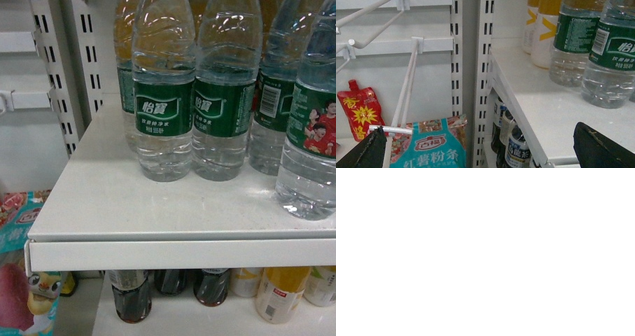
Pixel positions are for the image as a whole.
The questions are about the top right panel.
TCP vertical move in camera frame for the teal noodle packet at pixel (432, 167):
down
the teal noodle packet at pixel (432, 167) offset from fingertips along pointing direction (centimetres):
24.9
fingertip-to-teal noodle packet at pixel (432, 167) lateral offset (centimetres; positive means left):
6.3
